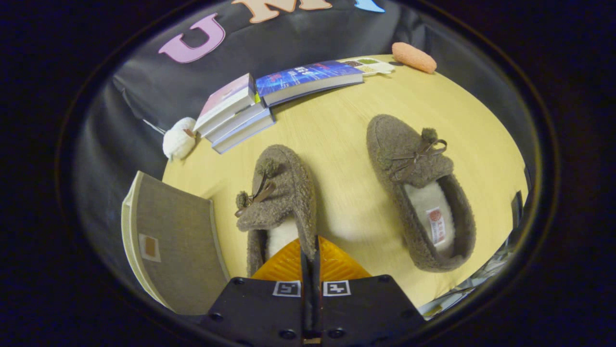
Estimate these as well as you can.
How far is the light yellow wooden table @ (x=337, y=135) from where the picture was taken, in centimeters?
27.3 centimeters

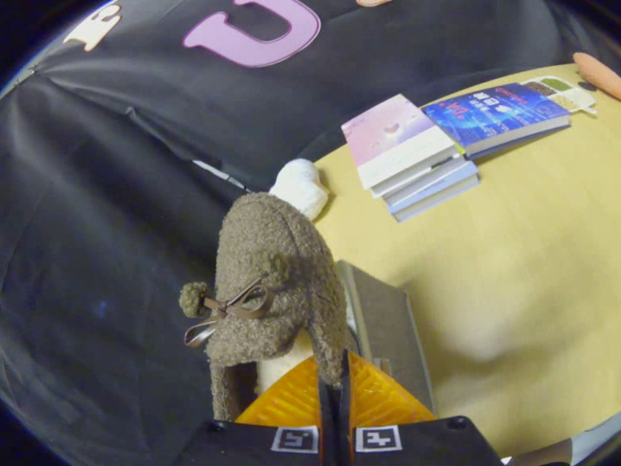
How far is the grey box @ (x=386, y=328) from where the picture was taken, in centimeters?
24.1 centimeters

